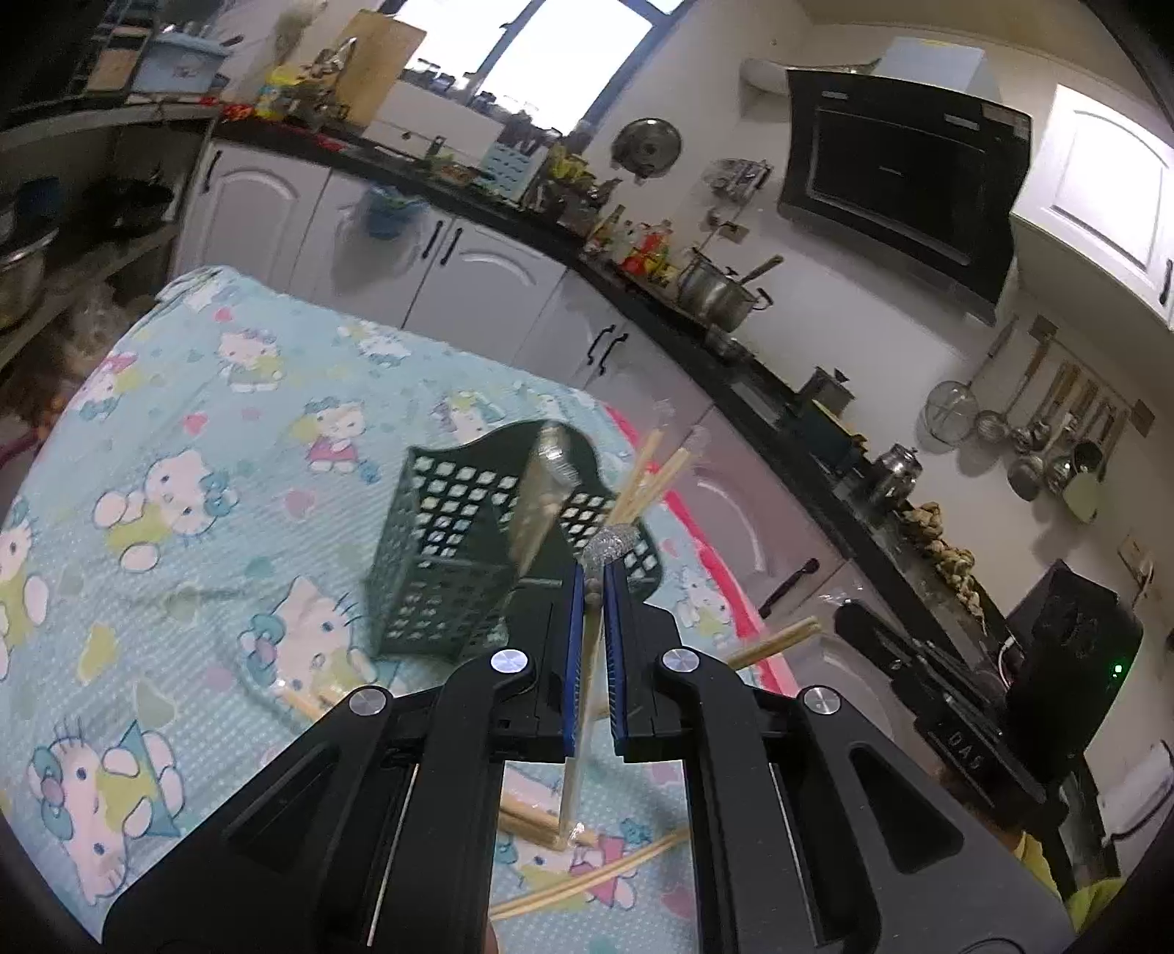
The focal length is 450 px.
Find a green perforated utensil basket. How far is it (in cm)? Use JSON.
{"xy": [442, 577], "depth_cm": 22.8}
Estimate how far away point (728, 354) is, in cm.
101.3
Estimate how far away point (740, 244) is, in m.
1.563
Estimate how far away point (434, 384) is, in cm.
56.7
